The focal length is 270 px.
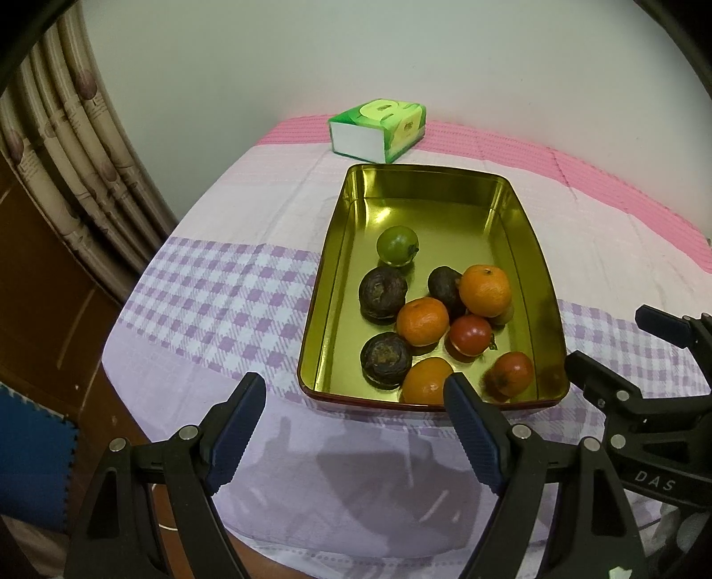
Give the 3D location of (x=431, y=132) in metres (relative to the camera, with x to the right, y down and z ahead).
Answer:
(0.137, -0.304, 0.406)

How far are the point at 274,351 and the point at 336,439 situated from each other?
8.4 centimetres

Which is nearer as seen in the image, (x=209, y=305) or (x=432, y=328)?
(x=432, y=328)

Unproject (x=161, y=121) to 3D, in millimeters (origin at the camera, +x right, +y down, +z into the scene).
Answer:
(-574, -541, 527)

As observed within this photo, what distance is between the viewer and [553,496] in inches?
4.92

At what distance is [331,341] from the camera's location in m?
0.21

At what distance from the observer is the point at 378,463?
16.2cm

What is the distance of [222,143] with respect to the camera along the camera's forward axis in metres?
0.59

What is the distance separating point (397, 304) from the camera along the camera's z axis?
20.1 cm

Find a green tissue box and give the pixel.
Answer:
(378, 129)

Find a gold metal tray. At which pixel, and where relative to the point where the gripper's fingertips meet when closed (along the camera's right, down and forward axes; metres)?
[525, 223], offset (0.154, -0.107, 0.075)

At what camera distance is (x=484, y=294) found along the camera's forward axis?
17.1 cm

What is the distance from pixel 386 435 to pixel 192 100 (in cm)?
81.6

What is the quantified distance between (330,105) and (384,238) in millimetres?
435

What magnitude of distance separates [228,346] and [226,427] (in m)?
0.16

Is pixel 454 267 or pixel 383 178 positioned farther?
pixel 383 178

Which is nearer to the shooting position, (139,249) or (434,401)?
(434,401)

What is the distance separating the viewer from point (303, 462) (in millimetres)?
165

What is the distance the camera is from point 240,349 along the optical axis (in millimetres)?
215
